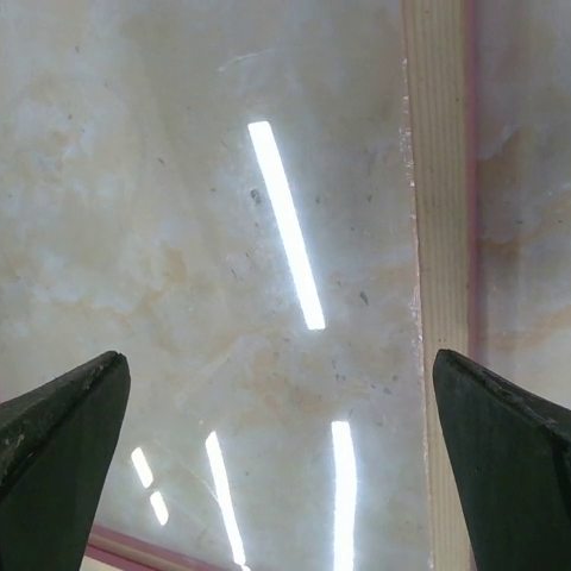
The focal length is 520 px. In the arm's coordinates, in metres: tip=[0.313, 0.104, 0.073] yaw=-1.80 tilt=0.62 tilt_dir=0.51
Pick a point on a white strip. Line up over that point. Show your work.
White strip: at (267, 154)
Spot straight below the gripper: (349, 284)
Error right in the image: about -0.033 m
Error up in the image: about 0.048 m
Image right, in the arm's axes = (cos(yaw), sin(yaw)) = (cos(-1.80), sin(-1.80)) = (-0.227, -0.974)
Image up, in the arm's axes = (-sin(yaw), cos(yaw)) = (0.974, -0.227)
Move = error right * image right + error up * image up = -0.033 * (-0.227, -0.974) + 0.048 * (0.974, -0.227) = (0.054, 0.021) m
Target = tip + move = (0.313, 0.104) + (0.054, 0.021) = (0.367, 0.125) m
Length of the move = sqrt(0.054^2 + 0.021^2) = 0.058 m
Lined up before moving (within 0.02 m)? 0.058 >= 0.02, so no
